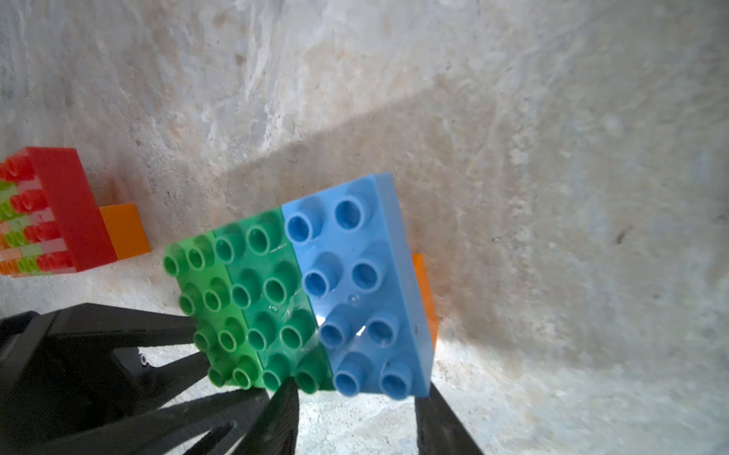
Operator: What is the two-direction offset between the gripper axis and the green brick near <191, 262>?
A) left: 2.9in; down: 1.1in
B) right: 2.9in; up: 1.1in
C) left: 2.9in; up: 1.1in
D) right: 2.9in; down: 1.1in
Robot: C)
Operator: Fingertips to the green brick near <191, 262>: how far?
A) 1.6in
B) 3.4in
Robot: B)
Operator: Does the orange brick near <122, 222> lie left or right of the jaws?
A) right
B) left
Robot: B)
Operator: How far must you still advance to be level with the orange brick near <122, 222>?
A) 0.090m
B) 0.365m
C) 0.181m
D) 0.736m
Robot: A)
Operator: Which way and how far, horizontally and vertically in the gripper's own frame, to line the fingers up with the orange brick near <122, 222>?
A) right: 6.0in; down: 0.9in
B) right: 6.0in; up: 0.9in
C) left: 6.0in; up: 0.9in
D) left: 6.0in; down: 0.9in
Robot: C)
